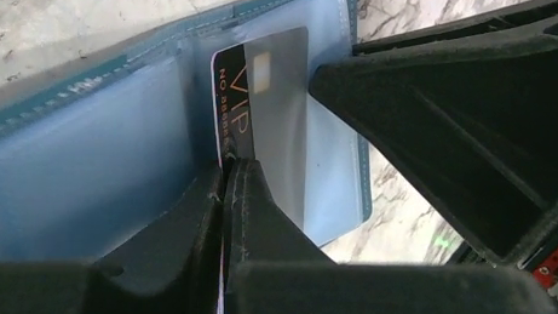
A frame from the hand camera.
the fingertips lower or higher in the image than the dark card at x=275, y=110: lower
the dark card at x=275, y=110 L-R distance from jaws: 1.4 centimeters to the right
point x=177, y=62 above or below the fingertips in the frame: above
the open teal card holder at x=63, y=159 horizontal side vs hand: left
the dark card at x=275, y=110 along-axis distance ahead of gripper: 2.4 centimeters
